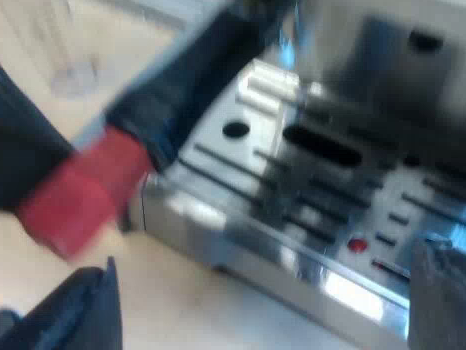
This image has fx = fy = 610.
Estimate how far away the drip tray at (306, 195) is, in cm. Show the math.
Physical size: about 13.7 cm
Opposite edges: (323, 322), (404, 124)
Size in pixels = sqrt((404 - 323)^2 + (322 - 124)^2) = 214 px
Distance from the camera = focal length * physical size / size in pixels = 610 * 13.7 / 214 = 39.1 cm
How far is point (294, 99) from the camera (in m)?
0.419
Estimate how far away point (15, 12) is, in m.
0.451
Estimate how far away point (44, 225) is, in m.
0.215
